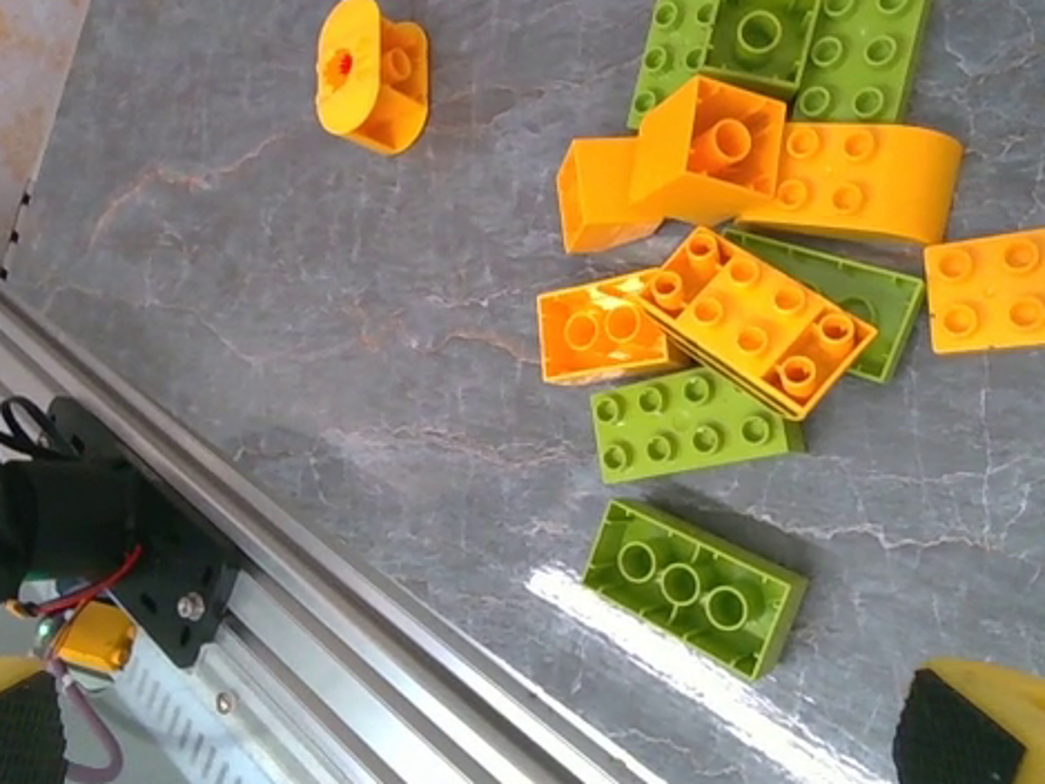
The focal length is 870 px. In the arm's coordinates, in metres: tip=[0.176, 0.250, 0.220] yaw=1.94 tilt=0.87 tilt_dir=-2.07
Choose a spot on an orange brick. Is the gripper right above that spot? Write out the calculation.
Orange brick: pixel (992, 288)
Where the gripper would land: (908, 580)
Offset right in the image ~ 0.030 m
Offset up in the image ~ 0.081 m
Image right, in the arm's axes = (cos(yaw), sin(yaw)) = (cos(1.94), sin(1.94)) = (-0.361, 0.933)
Image up, in the arm's axes = (-sin(yaw), cos(yaw)) = (-0.933, -0.361)
Move = offset right * image right + offset up * image up = 0.030 * (-0.361, 0.933) + 0.081 * (-0.933, -0.361) = (-0.086, -0.001) m
New position = tip + move = (0.176, 0.250) + (-0.086, -0.001) = (0.090, 0.249) m
Length of the move = sqrt((-0.086)**2 + (-0.001)**2) = 0.086 m
Lined up (within 0.02 m)? 0.086 >= 0.02, so no
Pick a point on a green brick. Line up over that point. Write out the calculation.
Green brick: pixel (691, 582)
Where the gripper would land: (908, 580)
Offset right in the image ~ -0.062 m
Offset up in the image ~ -0.002 m
Image right, in the arm's axes = (cos(yaw), sin(yaw)) = (cos(1.94), sin(1.94)) = (-0.361, 0.933)
Image up, in the arm's axes = (-sin(yaw), cos(yaw)) = (-0.933, -0.361)
Move = offset right * image right + offset up * image up = -0.062 * (-0.361, 0.933) + (-0.002) * (-0.933, -0.361) = (0.024, -0.057) m
New position = tip + move = (0.176, 0.250) + (0.024, -0.057) = (0.200, 0.193) m
Length of the move = sqrt(0.024**2 + (-0.057)**2) = 0.062 m
Lined up to begin with (within 0.02 m)? 0.062 >= 0.02, so no
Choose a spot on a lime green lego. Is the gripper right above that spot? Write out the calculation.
Lime green lego: pixel (691, 419)
Where the gripper would land: (908, 580)
Offset right in the image ~ -0.056 m
Offset up in the image ~ 0.050 m
Image right, in the arm's axes = (cos(yaw), sin(yaw)) = (cos(1.94), sin(1.94)) = (-0.361, 0.933)
Image up, in the arm's axes = (-sin(yaw), cos(yaw)) = (-0.933, -0.361)
Move = offset right * image right + offset up * image up = -0.056 * (-0.361, 0.933) + 0.050 * (-0.933, -0.361) = (-0.026, -0.070) m
New position = tip + move = (0.176, 0.250) + (-0.026, -0.070) = (0.150, 0.180) m
Length of the move = sqrt((-0.026)**2 + (-0.070)**2) = 0.075 m
Lined up (within 0.02 m)? 0.075 >= 0.02, so no
